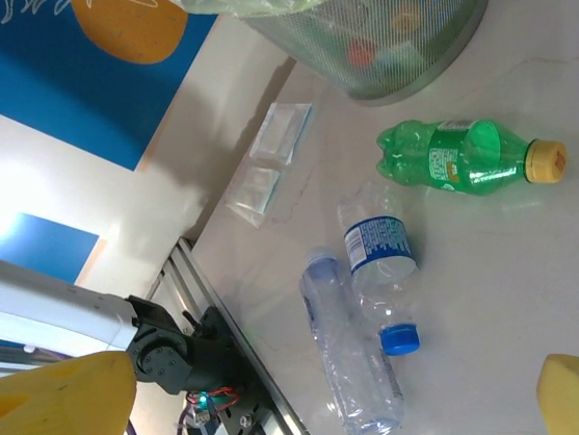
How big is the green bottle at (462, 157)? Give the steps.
Physical size ≈ 15.1 cm
Endpoints: (384, 157), (567, 157)
Size in pixels = 567 − 384 = 183 px
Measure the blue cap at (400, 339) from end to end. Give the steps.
Physical size ≈ 2.9 cm
Endpoints: (381, 344), (417, 335)
Size in pixels = √((417 − 381)² + (344 − 335)²) = 37 px
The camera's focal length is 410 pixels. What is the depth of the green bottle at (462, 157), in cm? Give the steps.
Distance from the camera = focal length × physical size ÷ size in pixels = 410 × 15.1 ÷ 183 = 33.8 cm
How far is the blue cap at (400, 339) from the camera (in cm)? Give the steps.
Distance from the camera = focal length × physical size ÷ size in pixels = 410 × 2.9 ÷ 37 = 32.1 cm
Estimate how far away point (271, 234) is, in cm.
55.6
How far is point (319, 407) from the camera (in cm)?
39.8
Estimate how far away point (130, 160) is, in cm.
65.6
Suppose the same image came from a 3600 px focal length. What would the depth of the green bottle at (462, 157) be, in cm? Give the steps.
Distance from the camera = focal length × physical size ÷ size in pixels = 3600 × 15.1 ÷ 183 = 297.0 cm
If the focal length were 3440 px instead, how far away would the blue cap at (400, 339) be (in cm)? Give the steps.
Distance from the camera = focal length × physical size ÷ size in pixels = 3440 × 2.9 ÷ 37 = 269.6 cm
